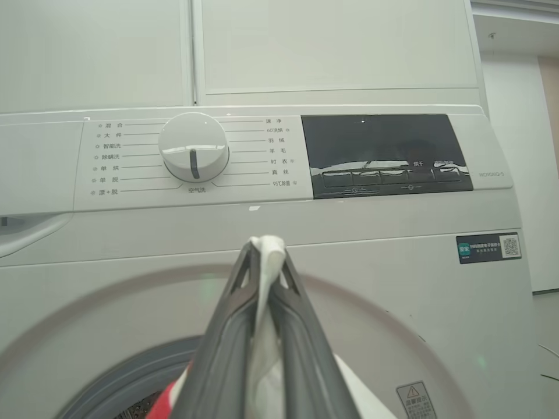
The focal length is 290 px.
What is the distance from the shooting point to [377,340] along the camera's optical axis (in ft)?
0.795

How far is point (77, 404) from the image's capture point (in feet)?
0.666

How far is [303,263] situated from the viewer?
0.235 metres

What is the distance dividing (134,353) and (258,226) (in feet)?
0.463

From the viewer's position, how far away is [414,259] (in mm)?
250

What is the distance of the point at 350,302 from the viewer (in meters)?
0.241

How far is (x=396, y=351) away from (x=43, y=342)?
0.943 ft

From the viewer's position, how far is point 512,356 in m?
0.250

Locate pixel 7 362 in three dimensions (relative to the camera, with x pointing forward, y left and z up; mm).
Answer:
(193, 207, -116)

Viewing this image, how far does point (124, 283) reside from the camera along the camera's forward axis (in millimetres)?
215

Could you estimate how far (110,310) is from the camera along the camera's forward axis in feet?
0.699

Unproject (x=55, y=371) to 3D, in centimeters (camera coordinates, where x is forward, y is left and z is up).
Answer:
(20.1, 17.3, -12.5)

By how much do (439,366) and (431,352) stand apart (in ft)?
0.045

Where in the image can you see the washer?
[13,233]

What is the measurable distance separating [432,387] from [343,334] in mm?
93
